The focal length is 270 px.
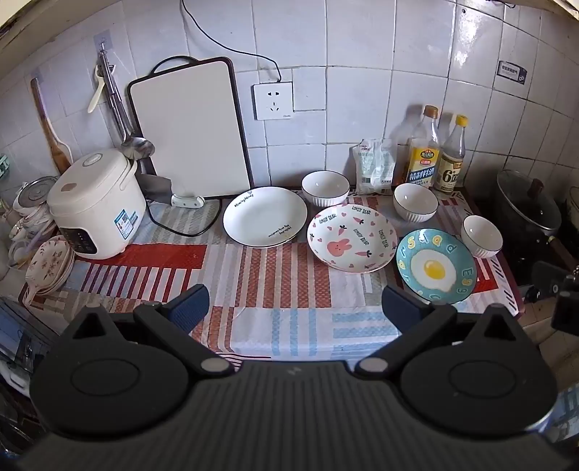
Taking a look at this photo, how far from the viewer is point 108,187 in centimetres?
50.9

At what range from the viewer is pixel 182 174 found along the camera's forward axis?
0.673m

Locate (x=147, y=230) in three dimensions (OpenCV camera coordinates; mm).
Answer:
(-390, 19, 655)

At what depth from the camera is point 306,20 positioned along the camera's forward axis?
1.444 feet

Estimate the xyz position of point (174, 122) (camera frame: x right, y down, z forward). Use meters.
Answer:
(-0.283, -0.245, 0.578)

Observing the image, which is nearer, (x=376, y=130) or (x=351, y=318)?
(x=351, y=318)

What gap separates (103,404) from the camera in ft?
0.123

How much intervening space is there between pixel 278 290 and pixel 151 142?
48.9 cm

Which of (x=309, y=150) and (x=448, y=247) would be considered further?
(x=309, y=150)

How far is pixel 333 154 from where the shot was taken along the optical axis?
0.683 metres

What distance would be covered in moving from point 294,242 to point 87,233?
492 millimetres

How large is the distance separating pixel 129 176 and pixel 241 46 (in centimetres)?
41.1

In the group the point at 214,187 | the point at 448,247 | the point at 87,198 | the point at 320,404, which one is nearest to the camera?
the point at 320,404

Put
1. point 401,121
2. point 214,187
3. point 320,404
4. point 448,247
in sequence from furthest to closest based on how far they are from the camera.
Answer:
point 214,187, point 401,121, point 448,247, point 320,404

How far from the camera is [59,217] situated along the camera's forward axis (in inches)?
17.92

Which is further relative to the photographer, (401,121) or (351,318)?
(401,121)

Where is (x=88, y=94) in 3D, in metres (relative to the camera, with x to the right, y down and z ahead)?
(-0.549, -0.348, 0.508)

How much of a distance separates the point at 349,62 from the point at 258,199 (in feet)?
1.335

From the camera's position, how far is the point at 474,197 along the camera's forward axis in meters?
0.758

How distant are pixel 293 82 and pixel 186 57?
250mm

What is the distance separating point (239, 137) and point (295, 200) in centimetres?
21.2

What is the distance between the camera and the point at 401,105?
571mm

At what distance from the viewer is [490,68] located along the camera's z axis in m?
0.456
